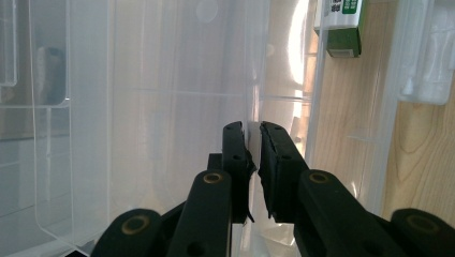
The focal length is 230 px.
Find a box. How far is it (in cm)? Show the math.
Position in the image: (343, 12)
Edge pixels: (314, 25), (361, 29)
Apparent size = √((361 − 314)² + (29 − 25)²) = 47 px
Actual size ≈ 3.1 cm
Depth = focal length × actual size ÷ apparent size = 230 × 3.1 ÷ 47 = 15.2 cm
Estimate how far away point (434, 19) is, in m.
0.15
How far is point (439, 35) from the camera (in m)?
0.15
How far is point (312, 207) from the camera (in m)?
0.06
